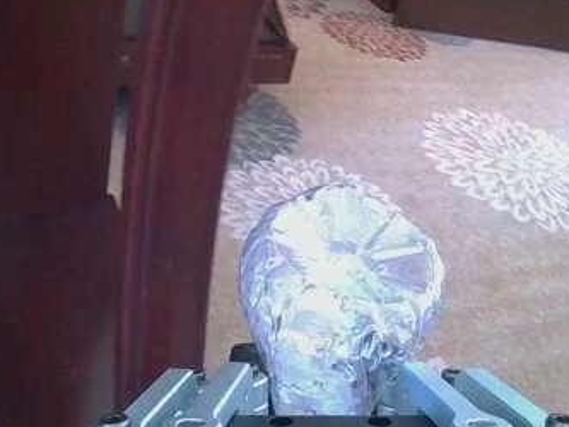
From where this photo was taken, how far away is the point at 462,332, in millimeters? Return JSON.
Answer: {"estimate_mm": 957}
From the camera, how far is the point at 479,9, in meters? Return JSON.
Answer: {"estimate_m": 1.922}
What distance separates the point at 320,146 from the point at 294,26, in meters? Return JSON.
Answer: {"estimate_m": 0.572}
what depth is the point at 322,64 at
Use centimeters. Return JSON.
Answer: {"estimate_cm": 158.8}
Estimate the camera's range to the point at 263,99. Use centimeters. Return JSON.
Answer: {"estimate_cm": 138.2}
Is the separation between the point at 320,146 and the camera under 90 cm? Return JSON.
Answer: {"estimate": false}
